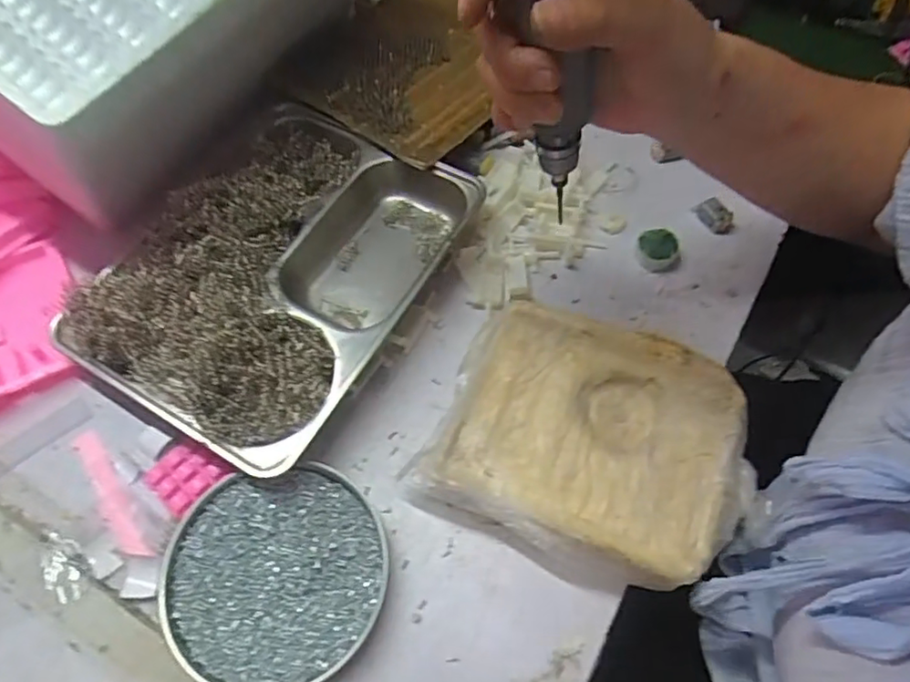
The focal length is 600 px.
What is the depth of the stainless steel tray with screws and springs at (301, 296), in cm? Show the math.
Edge pixels: (358, 138), (155, 415)
Actual span ≈ 26.6 cm
Span in the image = √((358 - 155)² + (415 - 138)²) = 343 px
Depth = focal length · actual span / span in the image = 600 · 26.6 / 343 = 46.5 cm
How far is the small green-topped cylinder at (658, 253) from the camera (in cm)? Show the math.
Edge pixels: (658, 228), (658, 273)
Actual span ≈ 3.7 cm
Span in the image = 273 - 228 = 45 px
Depth = focal length · actual span / span in the image = 600 · 3.7 / 45 = 49.3 cm
